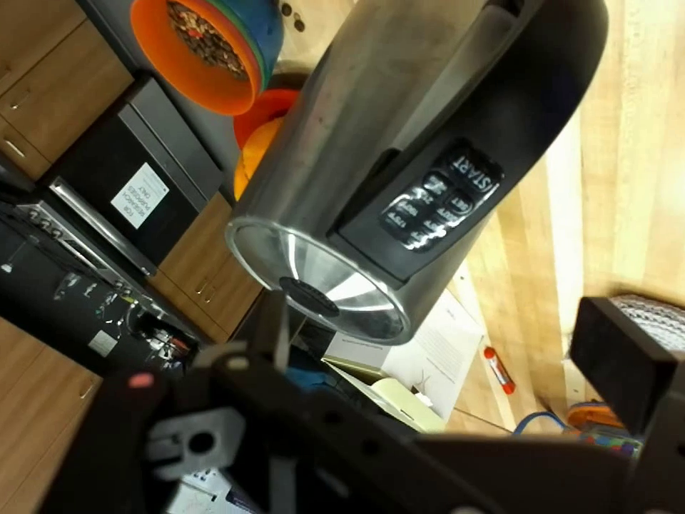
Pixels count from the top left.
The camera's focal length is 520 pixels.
Along the viewing direction, how far away is the spot at pixel (541, 404)? Give it in cm. Use a full sentence.
The distance between the lens and the spot at pixel (541, 404) is 90.7 centimeters.
What is the depth value of the kettle @ (337, 164)? Give it in cm. Use a full sentence.
Seen from the camera, the kettle @ (337, 164) lies at a depth of 25.5 centimeters.
I need to know if the spot at pixel (73, 294) is closer than 200 centimeters to the camera. Write 1 for yes and 0 for no.
0
